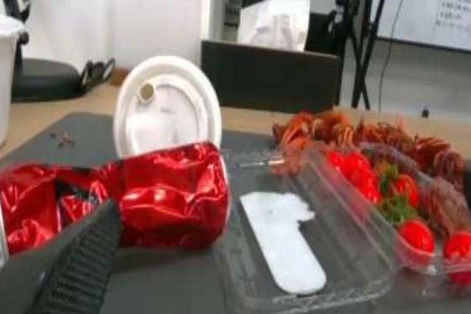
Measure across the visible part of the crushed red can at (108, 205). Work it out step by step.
True size ~ 12.5 cm
Edges: (2, 219), (228, 191)
Size in pixels = sqrt((228 - 2)**2 + (219 - 191)**2) = 228 px
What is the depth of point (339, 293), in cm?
24.3
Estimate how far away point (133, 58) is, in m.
0.72
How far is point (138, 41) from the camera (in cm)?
71.4
